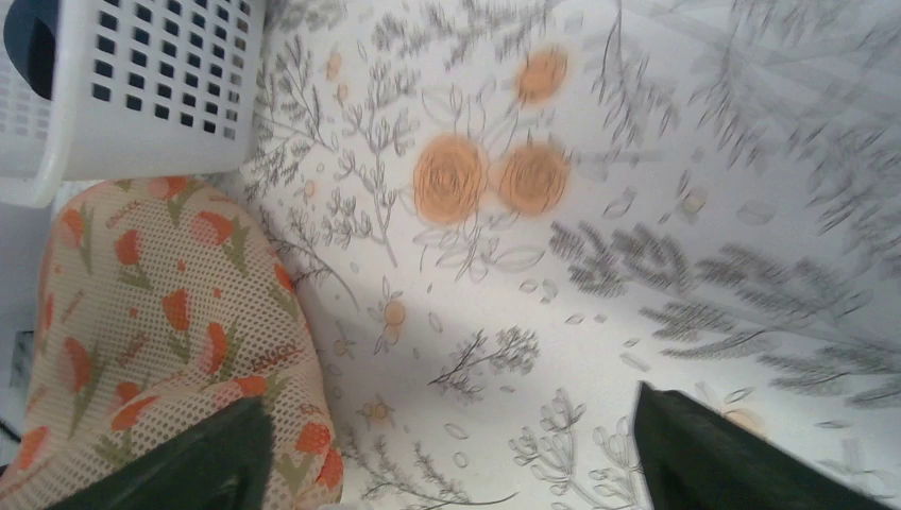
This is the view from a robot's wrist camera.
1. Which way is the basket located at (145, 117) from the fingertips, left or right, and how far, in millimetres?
Approximately 155 millimeters to the left.
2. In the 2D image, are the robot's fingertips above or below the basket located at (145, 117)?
In the 2D image, the robot's fingertips are below the basket located at (145, 117).
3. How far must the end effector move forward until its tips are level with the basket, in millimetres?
About 151 millimeters along the axis.
